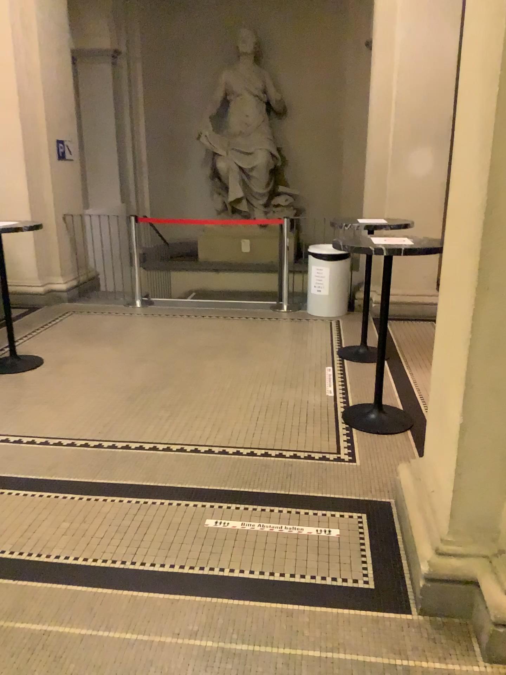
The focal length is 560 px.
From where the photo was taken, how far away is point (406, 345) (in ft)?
16.3

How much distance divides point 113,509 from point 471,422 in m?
1.64

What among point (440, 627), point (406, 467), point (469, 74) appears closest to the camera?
point (469, 74)

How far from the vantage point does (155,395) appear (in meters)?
3.87

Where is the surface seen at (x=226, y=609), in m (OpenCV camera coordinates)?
(-0.09, 0.99, 2.00)

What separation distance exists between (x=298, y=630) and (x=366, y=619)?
0.24 metres

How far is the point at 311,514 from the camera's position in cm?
255

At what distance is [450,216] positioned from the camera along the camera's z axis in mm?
1943

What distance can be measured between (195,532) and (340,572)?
635mm

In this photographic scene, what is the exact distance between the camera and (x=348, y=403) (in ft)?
12.5

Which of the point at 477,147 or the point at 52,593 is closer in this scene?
the point at 477,147

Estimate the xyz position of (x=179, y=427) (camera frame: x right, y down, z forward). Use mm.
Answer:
(-442, 590, 3412)

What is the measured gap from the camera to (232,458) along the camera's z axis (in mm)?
3045

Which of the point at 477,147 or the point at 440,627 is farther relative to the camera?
the point at 440,627

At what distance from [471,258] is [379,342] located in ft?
5.18

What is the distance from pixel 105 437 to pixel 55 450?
29cm

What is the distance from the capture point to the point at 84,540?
2.37 metres

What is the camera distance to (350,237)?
428cm

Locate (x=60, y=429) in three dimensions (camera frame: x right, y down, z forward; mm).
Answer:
(-1152, 600, 3381)

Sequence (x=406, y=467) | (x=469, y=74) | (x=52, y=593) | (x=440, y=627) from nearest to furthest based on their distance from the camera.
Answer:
1. (x=469, y=74)
2. (x=440, y=627)
3. (x=52, y=593)
4. (x=406, y=467)

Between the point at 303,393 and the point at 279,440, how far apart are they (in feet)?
2.38

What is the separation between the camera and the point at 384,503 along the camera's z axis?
261 cm

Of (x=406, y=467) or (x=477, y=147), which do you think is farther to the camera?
(x=406, y=467)
